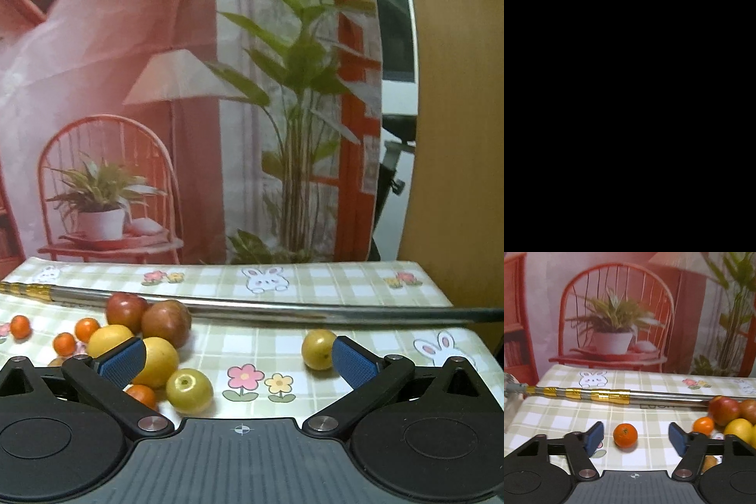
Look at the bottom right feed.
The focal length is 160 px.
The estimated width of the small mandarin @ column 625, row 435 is 37 mm.
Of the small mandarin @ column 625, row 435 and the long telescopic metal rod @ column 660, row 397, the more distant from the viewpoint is the long telescopic metal rod.
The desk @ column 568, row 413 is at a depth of 295 mm.
